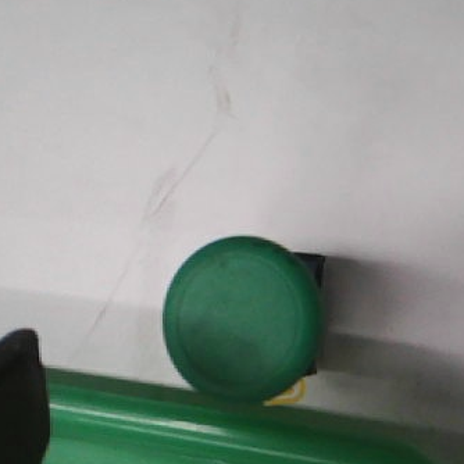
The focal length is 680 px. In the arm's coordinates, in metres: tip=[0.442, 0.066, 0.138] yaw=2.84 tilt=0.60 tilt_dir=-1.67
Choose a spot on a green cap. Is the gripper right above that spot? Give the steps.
Green cap: at (242, 304)
Where the gripper would land: (311, 364)
Error right in the image ≈ -0.016 m
Error up in the image ≈ 0.014 m
Image right, in the arm's axes = (cos(yaw), sin(yaw)) = (cos(2.84), sin(2.84)) = (-0.955, 0.297)
Image up, in the arm's axes = (-sin(yaw), cos(yaw)) = (-0.297, -0.955)
Move = error right × image right + error up × image up = -0.016 × (-0.955, 0.297) + 0.014 × (-0.297, -0.955) = (0.011, -0.018) m
New position = tip + move = (0.442, 0.066) + (0.011, -0.018) = (0.453, 0.048) m
Length of the move = √(0.011² + (-0.018)²) = 0.021 m
Lined up (within 0.02 m)? 0.021 ≥ 0.02, so no
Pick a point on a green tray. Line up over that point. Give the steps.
Green tray: at (143, 459)
Where the gripper would land: (311, 364)
Error right in the image ≈ -0.065 m
Error up in the image ≈ -0.032 m
Image right, in the arm's axes = (cos(yaw), sin(yaw)) = (cos(2.84), sin(2.84)) = (-0.955, 0.297)
Image up, in the arm's axes = (-sin(yaw), cos(yaw)) = (-0.297, -0.955)
Move = error right × image right + error up × image up = -0.065 × (-0.955, 0.297) + (-0.032) × (-0.297, -0.955) = (0.072, 0.011) m
New position = tip + move = (0.442, 0.066) + (0.072, 0.011) = (0.514, 0.077) m
Length of the move = √(0.072² + 0.011²) = 0.073 m
Lined up to begin with (within 0.02 m)? 0.073 ≥ 0.02, so no
